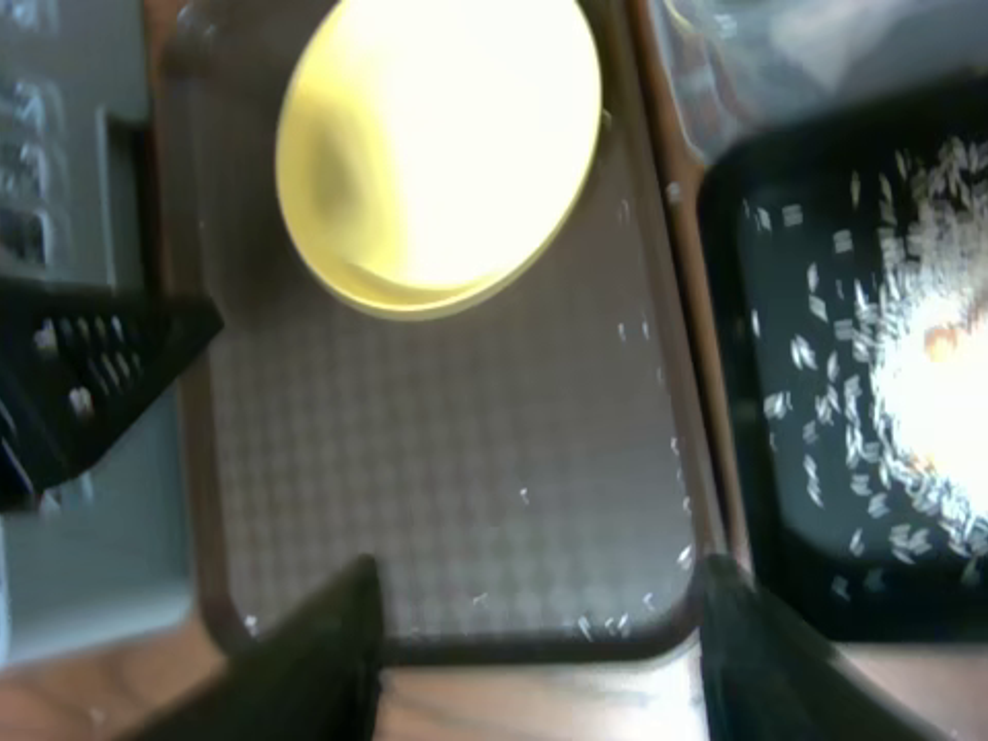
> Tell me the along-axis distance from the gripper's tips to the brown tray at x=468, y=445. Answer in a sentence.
The approach depth from the fingertips to the brown tray at x=468, y=445 is about 21.0 centimeters.
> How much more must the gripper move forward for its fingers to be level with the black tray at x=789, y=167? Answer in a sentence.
Along the tool axis, the black tray at x=789, y=167 sits beyond the tool tip by 20.1 centimeters.
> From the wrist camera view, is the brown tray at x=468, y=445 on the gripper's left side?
Yes
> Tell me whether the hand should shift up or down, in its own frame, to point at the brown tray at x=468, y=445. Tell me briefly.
You'd move down.
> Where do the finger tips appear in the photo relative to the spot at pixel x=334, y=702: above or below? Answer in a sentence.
The finger tips appear above the spot at pixel x=334, y=702 in the photo.
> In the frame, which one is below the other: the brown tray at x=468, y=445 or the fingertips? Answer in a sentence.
In the frame, the fingertips are below the brown tray at x=468, y=445.
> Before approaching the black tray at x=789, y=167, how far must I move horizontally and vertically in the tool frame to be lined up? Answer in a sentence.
Move the gripper 10.0 centimeters to the right and 3.4 centimeters up.
